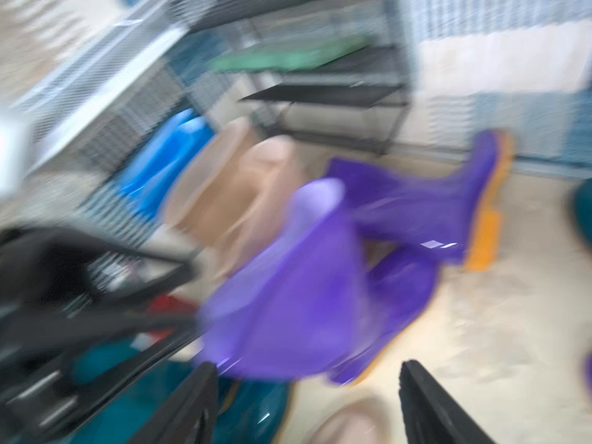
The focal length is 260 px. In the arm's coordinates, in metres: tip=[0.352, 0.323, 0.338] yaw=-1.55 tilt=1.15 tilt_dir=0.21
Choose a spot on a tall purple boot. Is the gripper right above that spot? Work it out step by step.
Tall purple boot: pixel (275, 301)
Going straight down, the gripper lands at: (408, 426)
Error right in the image ≈ -0.060 m
Error up in the image ≈ 0.066 m
Image right, in the arm's axes = (cos(yaw), sin(yaw)) = (cos(-1.55), sin(-1.55)) = (0.021, -1.000)
Image up, in the arm's axes = (-sin(yaw), cos(yaw)) = (1.000, 0.021)
Move = error right × image right + error up × image up = -0.060 × (0.021, -1.000) + 0.066 × (1.000, 0.021) = (0.065, 0.061) m
Goal = tip + move = (0.352, 0.323) + (0.065, 0.061) = (0.417, 0.384) m
Distance to move = √(0.065² + 0.061²) = 0.089 m
Lined up (within 0.02 m)? 0.089 ≥ 0.02, so no
